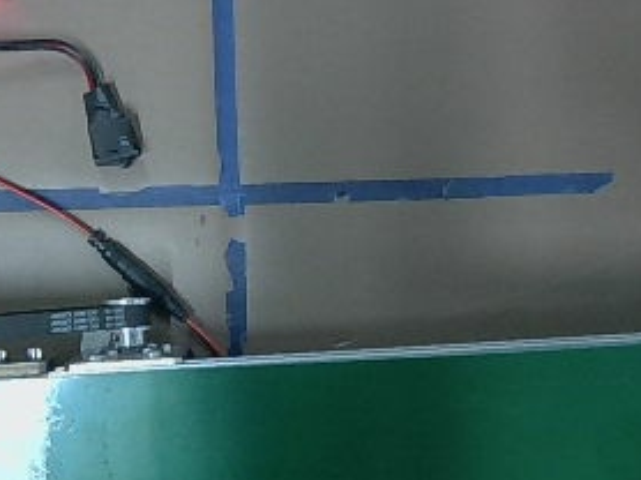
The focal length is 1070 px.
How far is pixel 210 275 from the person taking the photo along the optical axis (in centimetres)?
51.4

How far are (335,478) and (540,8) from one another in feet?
0.811

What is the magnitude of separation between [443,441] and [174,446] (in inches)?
4.46

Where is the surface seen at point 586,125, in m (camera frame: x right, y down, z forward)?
(0.129, -0.055, 0.530)

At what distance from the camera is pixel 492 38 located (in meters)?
0.524

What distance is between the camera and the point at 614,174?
1.744ft

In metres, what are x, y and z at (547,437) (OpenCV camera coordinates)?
(0.096, 0.083, 0.453)

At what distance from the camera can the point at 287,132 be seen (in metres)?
0.516

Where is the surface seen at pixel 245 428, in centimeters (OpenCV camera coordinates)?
(-3.1, 7.8, 44.2)

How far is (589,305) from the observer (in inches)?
20.93

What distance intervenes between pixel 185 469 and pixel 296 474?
4.6cm

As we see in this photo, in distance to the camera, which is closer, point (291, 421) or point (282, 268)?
point (291, 421)

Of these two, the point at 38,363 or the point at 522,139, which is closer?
the point at 38,363

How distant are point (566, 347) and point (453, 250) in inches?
3.56

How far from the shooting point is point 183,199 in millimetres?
512

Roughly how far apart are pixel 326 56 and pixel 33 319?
186mm

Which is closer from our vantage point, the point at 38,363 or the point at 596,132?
the point at 38,363

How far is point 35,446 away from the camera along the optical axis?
43.4 centimetres

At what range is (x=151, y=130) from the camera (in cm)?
51.1

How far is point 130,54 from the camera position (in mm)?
509

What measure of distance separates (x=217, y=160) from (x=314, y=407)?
13.7 centimetres
